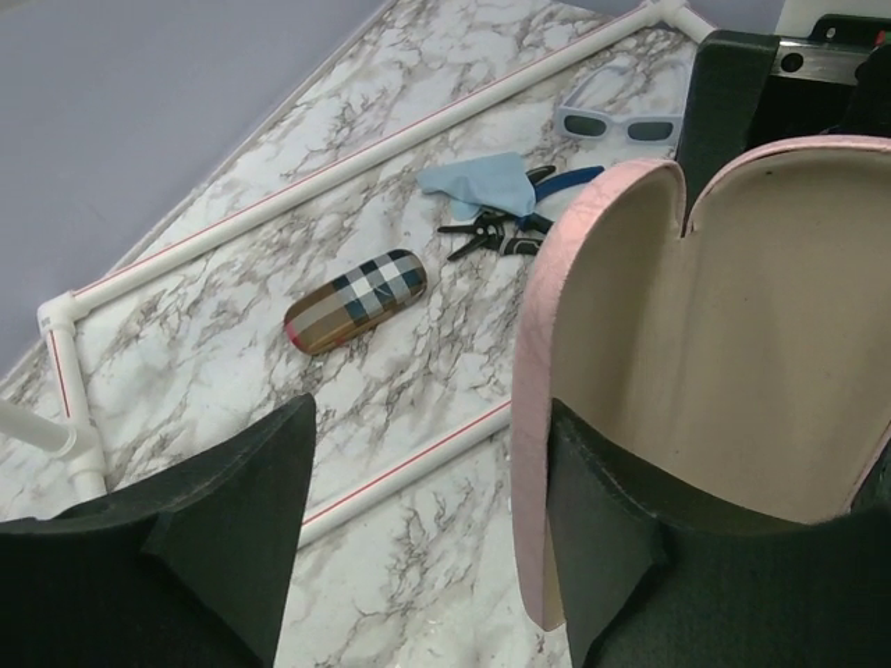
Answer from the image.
The real-world width of the brown plaid case @ x=364, y=298 is close to 6.2 cm.
The distance from the camera to the light blue cloth @ x=493, y=181 is 65.0 cm.
A ruler laid along the brown plaid case @ x=364, y=298 would read about 15.6 cm.
